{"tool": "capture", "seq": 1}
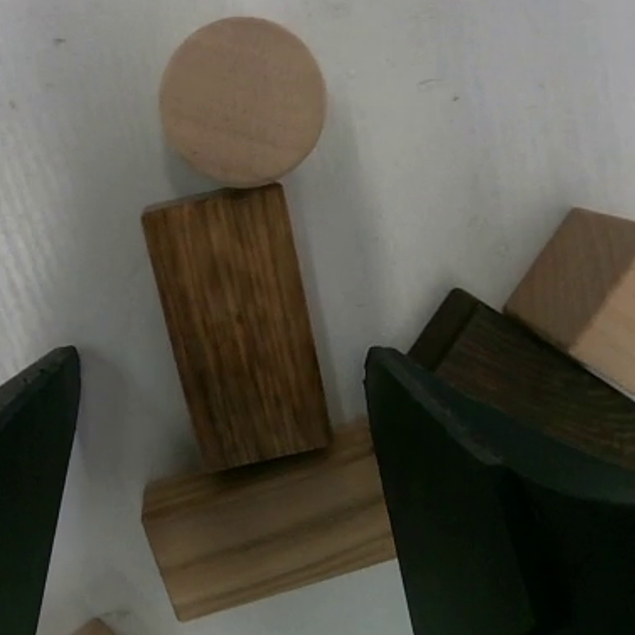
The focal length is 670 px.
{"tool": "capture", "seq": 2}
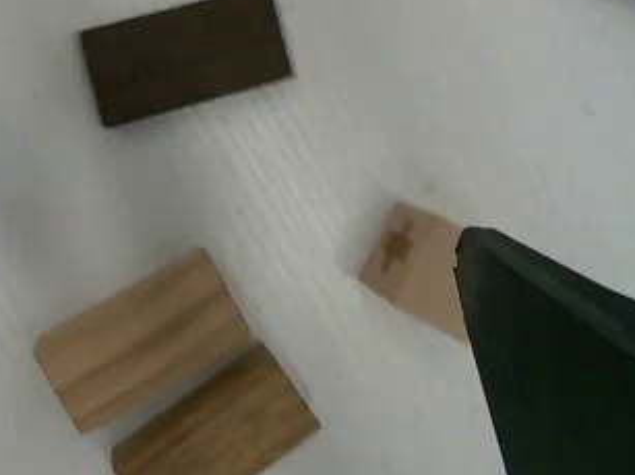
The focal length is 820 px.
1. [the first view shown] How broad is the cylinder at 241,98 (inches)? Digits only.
1.1
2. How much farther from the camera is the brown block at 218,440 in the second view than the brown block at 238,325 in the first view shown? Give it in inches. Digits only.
4.3
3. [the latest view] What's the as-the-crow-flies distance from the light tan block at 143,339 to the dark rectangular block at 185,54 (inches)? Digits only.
3.3
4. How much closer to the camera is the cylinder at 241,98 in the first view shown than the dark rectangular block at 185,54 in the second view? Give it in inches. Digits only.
4.9
